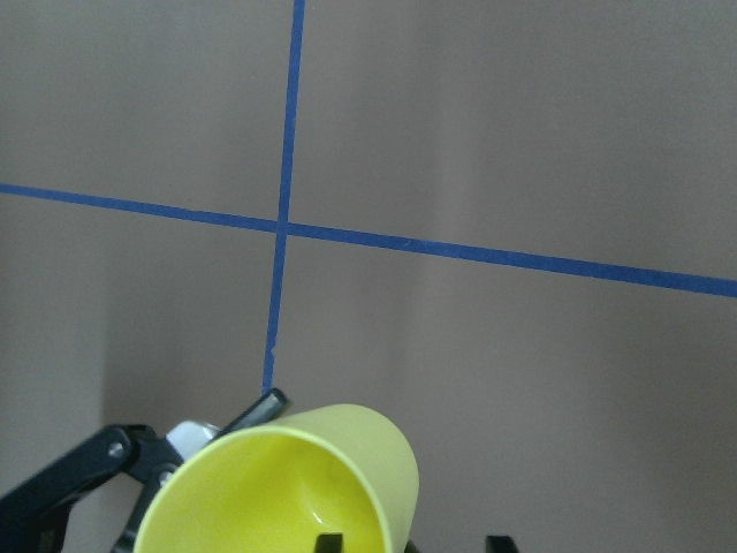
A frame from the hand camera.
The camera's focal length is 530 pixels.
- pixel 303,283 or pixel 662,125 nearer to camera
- pixel 662,125
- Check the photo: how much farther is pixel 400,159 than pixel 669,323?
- 6.5 cm
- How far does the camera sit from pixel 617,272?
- 33.7 cm
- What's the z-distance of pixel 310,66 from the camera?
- 41.7 cm
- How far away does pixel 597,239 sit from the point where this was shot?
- 34.0 cm
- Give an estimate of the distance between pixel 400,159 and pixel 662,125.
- 17.0 cm
